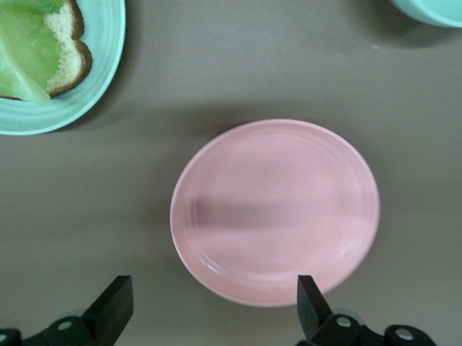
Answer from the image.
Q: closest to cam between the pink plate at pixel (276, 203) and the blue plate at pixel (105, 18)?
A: the blue plate
